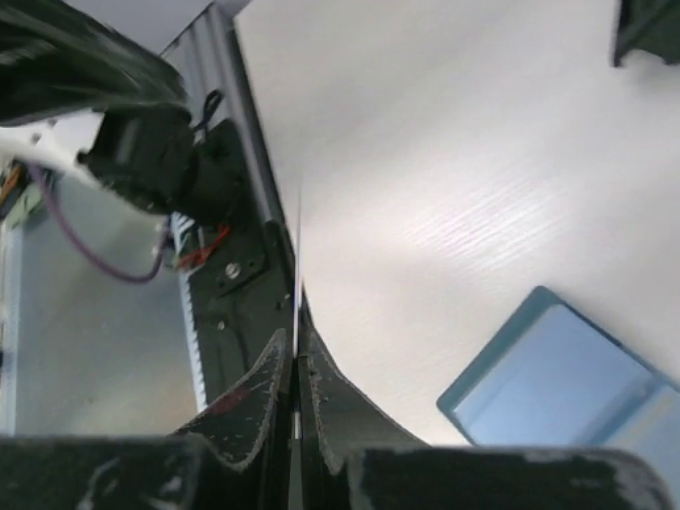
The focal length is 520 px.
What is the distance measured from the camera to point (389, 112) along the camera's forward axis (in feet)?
1.464

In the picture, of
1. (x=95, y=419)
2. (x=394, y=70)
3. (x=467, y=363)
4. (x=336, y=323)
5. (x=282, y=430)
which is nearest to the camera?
(x=282, y=430)

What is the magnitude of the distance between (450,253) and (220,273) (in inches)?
9.02

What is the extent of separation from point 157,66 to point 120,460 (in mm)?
137

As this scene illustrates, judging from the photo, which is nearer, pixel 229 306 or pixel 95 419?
pixel 229 306

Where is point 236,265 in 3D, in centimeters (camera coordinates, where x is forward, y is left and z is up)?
(48.3, 9.8, -1.0)

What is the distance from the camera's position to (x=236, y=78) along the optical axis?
584 mm

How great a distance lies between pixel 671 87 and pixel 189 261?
425 mm

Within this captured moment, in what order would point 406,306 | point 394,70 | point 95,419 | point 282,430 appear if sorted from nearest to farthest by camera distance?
point 282,430, point 406,306, point 394,70, point 95,419

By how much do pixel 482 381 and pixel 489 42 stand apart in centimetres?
25.8

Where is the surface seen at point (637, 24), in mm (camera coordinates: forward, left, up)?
(299, -166, 129)

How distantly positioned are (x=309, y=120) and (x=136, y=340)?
0.977 ft

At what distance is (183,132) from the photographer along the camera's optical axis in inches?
17.02

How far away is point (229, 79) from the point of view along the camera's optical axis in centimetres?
58.8

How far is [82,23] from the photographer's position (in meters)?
0.133

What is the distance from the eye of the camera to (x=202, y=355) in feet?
1.576

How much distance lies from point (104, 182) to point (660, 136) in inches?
15.43

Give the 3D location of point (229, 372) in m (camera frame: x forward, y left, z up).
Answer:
(0.455, 0.099, -0.105)

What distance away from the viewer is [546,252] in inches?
13.25

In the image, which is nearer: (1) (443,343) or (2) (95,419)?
(1) (443,343)

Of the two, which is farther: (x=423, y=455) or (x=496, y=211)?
(x=496, y=211)

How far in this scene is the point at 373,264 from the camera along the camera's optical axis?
40.9 cm

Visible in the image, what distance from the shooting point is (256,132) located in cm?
54.1
